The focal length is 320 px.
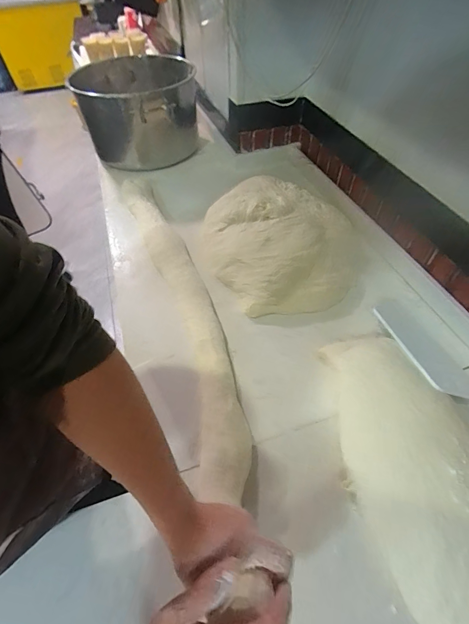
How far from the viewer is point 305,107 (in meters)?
1.021

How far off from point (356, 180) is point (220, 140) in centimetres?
55.6

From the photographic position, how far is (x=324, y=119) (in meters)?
0.988

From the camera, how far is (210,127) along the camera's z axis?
1.311m

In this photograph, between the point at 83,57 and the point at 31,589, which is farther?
the point at 83,57

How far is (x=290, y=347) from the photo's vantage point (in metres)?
0.664

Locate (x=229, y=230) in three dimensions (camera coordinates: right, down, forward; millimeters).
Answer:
(-12, -210, 830)

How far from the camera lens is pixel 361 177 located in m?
0.866

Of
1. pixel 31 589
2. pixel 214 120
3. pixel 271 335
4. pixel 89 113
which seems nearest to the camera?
pixel 31 589

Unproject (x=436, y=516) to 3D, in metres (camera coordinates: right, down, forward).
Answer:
(0.257, 0.260, 0.407)

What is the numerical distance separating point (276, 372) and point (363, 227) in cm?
49.4

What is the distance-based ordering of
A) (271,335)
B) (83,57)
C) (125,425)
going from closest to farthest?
(125,425), (271,335), (83,57)

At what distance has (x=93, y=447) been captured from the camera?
330 millimetres

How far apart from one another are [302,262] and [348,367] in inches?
10.35

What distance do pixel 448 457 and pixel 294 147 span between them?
103.2cm

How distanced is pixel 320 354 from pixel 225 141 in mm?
916

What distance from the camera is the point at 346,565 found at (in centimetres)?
44.4

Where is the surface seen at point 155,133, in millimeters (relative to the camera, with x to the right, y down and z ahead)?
(-256, -581, 1042)

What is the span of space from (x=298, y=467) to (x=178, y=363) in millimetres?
288

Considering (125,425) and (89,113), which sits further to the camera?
(89,113)

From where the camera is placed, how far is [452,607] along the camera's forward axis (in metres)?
0.375

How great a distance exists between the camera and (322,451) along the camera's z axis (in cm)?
53.0
